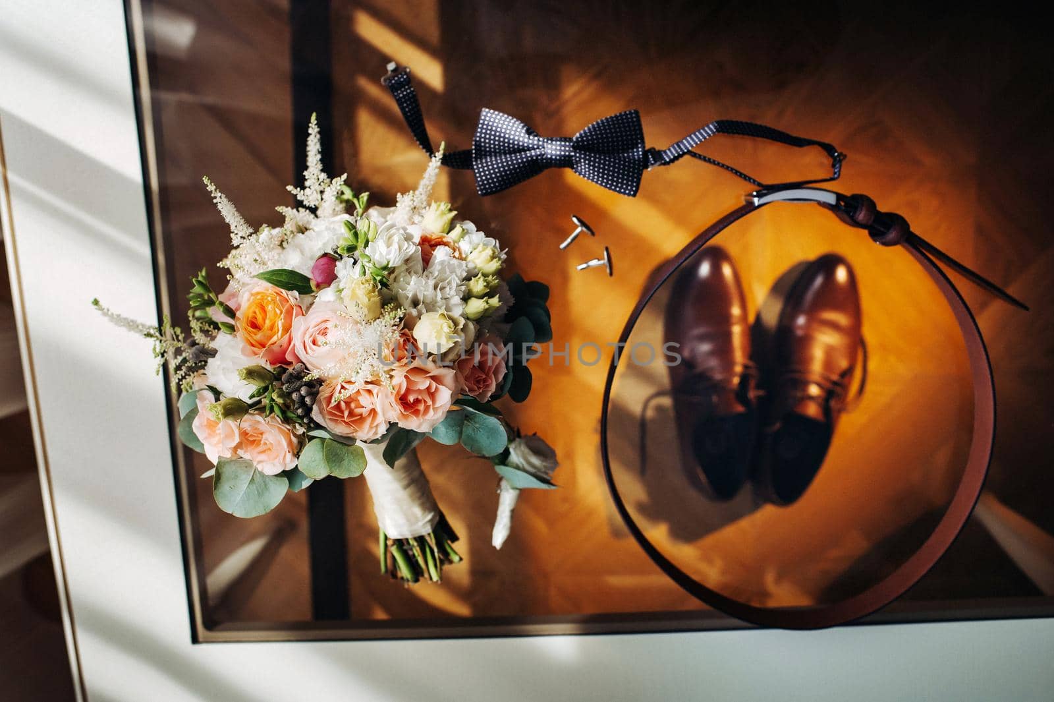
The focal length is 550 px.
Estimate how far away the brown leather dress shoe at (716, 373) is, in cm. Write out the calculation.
Opposite edges: (702, 249), (719, 502)
True span parallel to the image plane ≈ 35.9 cm
Apparent span = √((719 − 702)² + (502 − 249)²) = 254 px
Distance from the camera = focal length × true span ÷ apparent span = 550 × 35.9 ÷ 254 = 77.7 cm
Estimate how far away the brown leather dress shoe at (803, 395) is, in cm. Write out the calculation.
Opposite edges: (819, 256), (806, 490)
True span parallel to the image plane ≈ 33.1 cm
Apparent span = √((819 − 806)² + (490 − 256)²) = 234 px
Distance from the camera = focal length × true span ÷ apparent span = 550 × 33.1 ÷ 234 = 77.8 cm
